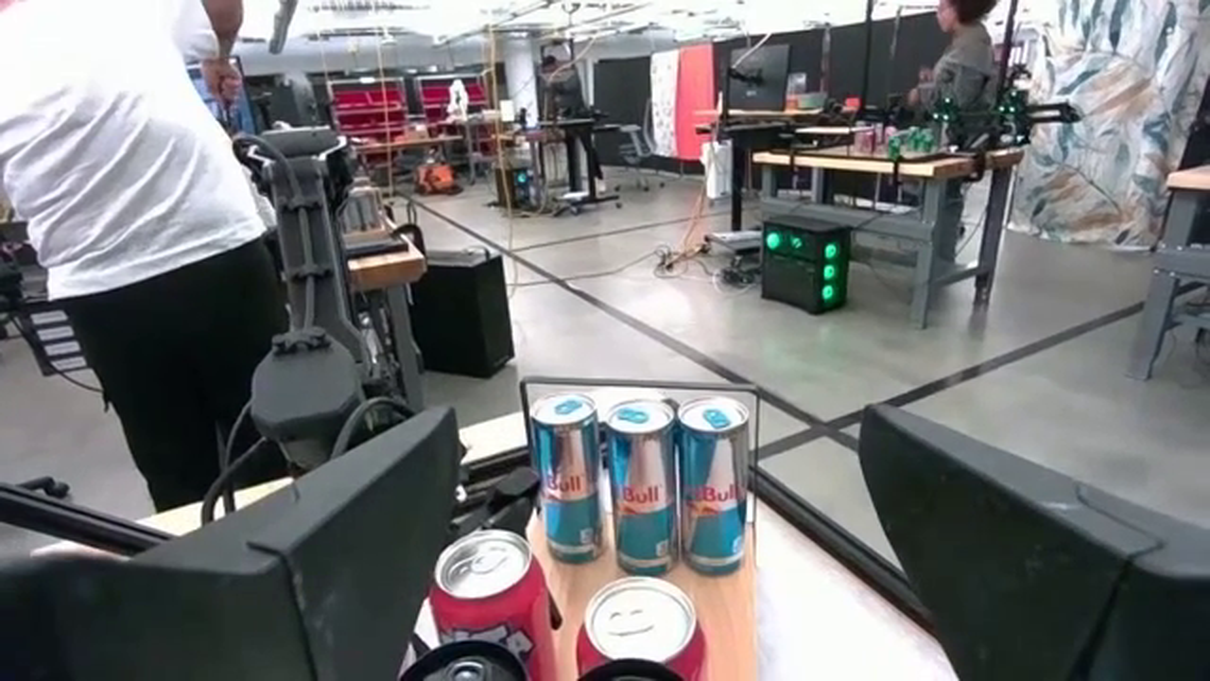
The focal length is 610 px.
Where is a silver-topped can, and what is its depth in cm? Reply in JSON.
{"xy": [560, 415], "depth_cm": 47.2}
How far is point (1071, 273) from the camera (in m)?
3.706
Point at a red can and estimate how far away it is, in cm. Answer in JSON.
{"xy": [488, 596], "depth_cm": 34.2}
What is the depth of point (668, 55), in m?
4.689
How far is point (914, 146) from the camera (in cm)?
300.7
